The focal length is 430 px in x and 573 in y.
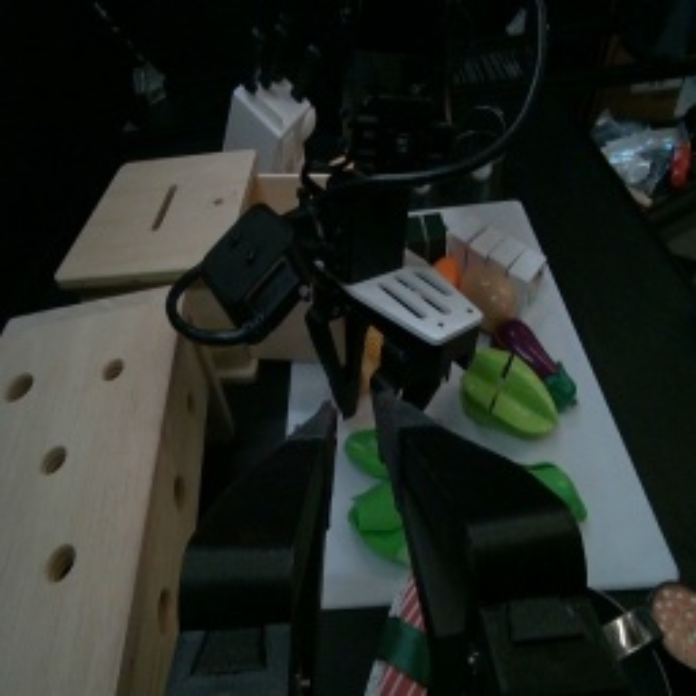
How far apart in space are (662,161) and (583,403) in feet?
2.183

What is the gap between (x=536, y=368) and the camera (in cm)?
34.1

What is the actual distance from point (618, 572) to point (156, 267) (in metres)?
0.372

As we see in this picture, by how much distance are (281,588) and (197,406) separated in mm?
239

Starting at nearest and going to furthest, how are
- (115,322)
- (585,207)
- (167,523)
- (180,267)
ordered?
(167,523), (115,322), (180,267), (585,207)

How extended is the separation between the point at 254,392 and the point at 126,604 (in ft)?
0.719

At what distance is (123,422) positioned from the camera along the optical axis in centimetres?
23.1

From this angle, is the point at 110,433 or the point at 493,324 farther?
the point at 493,324

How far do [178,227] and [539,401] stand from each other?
315mm

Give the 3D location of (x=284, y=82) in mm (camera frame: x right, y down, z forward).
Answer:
(-76, -234, 493)

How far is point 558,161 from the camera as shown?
0.561 metres

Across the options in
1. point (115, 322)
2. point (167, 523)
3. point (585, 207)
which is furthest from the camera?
point (585, 207)

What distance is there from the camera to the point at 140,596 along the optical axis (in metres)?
0.184

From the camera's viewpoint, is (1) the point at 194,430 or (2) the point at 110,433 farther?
(1) the point at 194,430

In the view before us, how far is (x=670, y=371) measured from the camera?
1.195 feet

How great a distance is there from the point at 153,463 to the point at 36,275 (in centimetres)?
43.6

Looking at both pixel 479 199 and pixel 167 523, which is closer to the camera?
pixel 167 523

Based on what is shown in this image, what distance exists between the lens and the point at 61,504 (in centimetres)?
20.6

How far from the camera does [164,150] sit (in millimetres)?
697

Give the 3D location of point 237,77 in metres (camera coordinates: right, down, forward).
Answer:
(-0.218, -0.402, 0.827)

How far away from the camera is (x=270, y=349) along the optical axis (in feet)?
1.307

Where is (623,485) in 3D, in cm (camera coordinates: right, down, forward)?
(20.0, 7.3, 30.8)

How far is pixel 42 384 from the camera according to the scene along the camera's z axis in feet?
0.827
